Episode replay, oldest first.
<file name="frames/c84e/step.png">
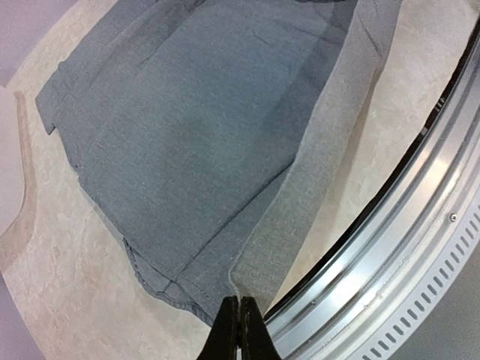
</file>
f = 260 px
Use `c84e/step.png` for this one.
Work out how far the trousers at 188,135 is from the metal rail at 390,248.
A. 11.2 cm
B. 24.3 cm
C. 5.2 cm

B.

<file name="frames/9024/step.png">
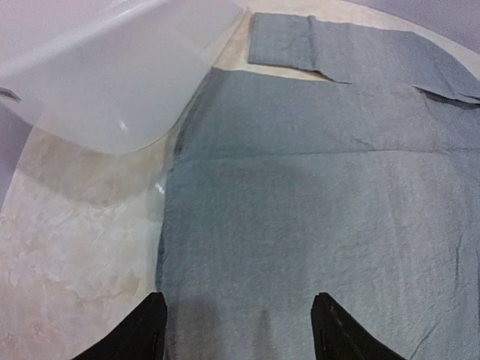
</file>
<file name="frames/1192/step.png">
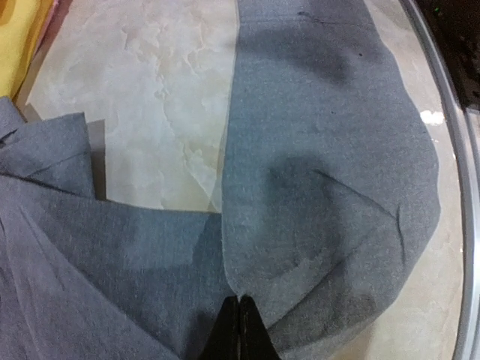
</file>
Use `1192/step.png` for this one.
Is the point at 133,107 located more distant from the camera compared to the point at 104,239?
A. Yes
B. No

A.

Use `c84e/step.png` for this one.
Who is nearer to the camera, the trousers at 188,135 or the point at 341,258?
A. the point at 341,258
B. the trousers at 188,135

A.

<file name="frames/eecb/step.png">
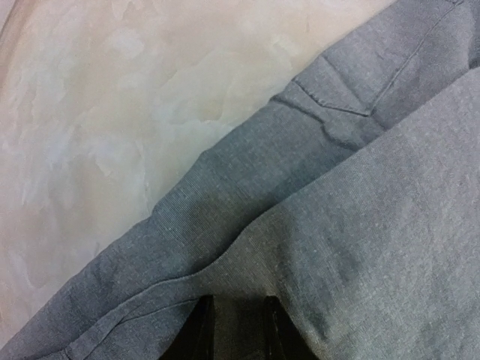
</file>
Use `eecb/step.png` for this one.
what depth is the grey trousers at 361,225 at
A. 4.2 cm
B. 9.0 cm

B.

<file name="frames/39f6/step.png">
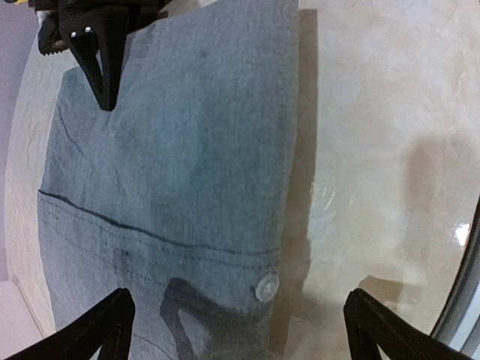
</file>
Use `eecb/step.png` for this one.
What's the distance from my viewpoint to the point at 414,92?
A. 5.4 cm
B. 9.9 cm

B.

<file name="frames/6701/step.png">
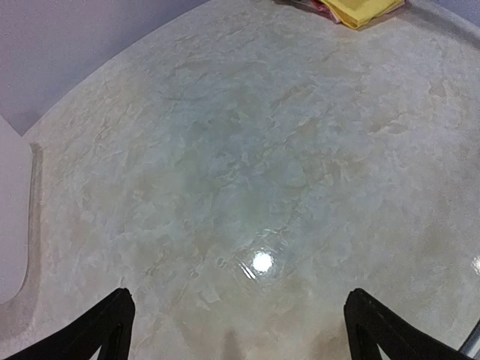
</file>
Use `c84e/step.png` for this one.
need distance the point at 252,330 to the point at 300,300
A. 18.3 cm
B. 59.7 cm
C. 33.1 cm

A.

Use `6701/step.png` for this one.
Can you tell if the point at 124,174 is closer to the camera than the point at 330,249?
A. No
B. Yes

A.

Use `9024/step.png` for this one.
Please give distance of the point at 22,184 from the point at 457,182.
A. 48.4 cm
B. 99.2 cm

A.

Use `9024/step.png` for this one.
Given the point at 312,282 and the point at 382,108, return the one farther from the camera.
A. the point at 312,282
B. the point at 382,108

B.

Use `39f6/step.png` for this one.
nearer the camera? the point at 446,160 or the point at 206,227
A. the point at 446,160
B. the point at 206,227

A.

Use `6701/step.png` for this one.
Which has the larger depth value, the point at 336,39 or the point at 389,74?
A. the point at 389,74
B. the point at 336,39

B.

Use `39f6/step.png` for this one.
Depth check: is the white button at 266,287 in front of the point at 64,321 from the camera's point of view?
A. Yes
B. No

A.

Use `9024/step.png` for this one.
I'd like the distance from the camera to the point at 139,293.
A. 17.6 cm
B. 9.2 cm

A.

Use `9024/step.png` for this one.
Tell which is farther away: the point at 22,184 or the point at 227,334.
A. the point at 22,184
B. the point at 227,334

A.

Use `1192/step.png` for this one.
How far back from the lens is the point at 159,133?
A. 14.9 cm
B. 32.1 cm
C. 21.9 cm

A.

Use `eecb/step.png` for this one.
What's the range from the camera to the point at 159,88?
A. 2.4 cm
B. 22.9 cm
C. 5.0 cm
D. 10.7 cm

D.

